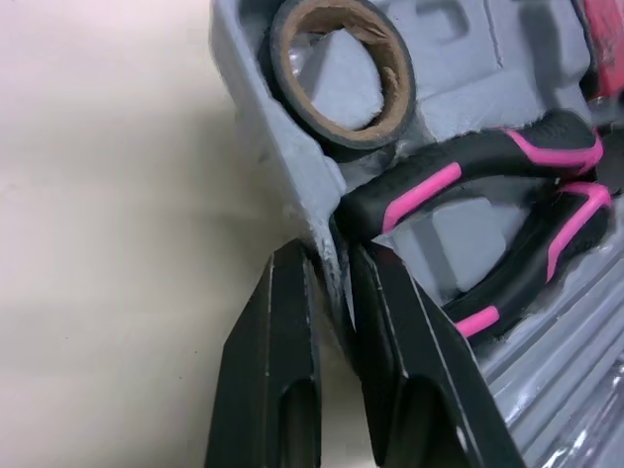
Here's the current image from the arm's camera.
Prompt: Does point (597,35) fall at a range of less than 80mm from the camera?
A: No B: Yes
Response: A

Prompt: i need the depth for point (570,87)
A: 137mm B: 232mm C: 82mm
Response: A

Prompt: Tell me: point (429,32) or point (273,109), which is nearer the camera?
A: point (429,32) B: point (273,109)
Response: B

